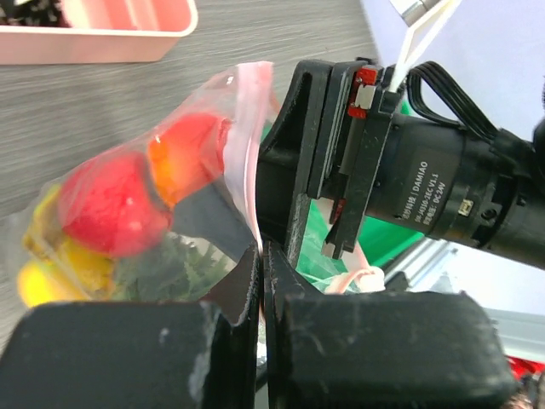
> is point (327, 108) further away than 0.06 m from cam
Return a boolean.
true
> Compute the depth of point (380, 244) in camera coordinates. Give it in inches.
about 23 in
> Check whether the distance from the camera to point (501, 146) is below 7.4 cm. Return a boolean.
false
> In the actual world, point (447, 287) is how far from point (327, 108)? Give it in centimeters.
about 76 cm
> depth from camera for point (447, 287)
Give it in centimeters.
about 75 cm
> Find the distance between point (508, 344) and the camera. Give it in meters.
about 0.40 m
